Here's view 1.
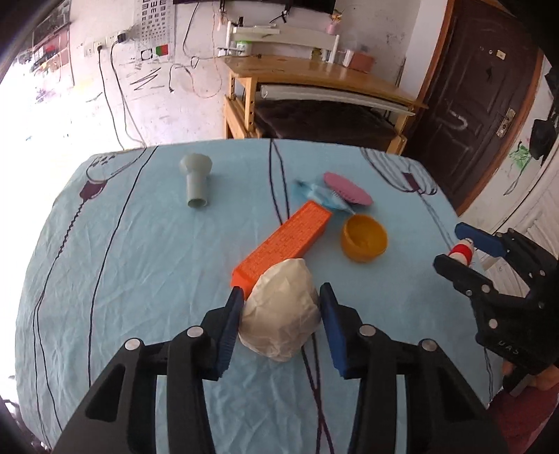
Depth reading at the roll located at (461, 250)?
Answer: Its depth is about 0.130 metres.
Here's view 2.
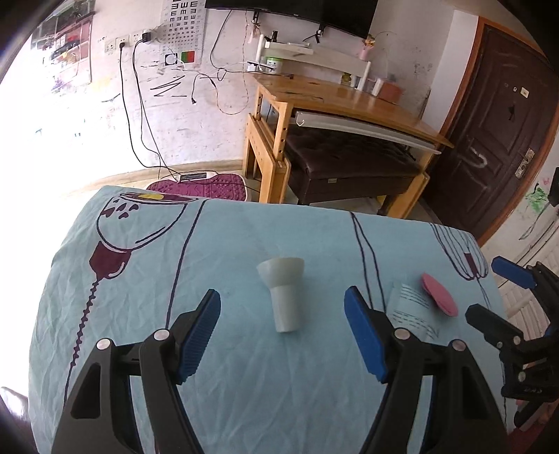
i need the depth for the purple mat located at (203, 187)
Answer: Looks like 1.142 metres.
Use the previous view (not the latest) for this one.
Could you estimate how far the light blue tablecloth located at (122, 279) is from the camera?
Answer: Somewhere near 0.136 metres.
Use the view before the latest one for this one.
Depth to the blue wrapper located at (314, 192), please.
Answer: Close to 0.178 metres.
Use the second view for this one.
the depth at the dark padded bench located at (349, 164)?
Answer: That's 0.884 metres.
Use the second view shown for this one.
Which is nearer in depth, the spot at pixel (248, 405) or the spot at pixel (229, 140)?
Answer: the spot at pixel (248, 405)
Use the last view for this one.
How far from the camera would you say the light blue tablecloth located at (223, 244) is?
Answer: Maybe 0.172 metres.
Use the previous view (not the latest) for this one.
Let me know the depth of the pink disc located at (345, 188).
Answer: The camera is 0.208 metres from the pink disc located at (345, 188).
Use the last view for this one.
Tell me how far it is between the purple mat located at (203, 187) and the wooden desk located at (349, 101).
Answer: Best guess: 0.887 metres.
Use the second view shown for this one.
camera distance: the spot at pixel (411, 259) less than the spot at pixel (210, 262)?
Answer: no
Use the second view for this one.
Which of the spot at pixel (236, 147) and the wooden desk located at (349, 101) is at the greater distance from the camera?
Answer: the spot at pixel (236, 147)
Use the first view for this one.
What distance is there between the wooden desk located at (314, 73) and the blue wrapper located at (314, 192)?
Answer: Roughly 0.893 metres in a straight line.
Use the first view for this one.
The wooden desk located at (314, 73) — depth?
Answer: Maybe 0.733 metres.
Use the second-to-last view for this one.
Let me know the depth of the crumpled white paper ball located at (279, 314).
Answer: About 0.094 metres.
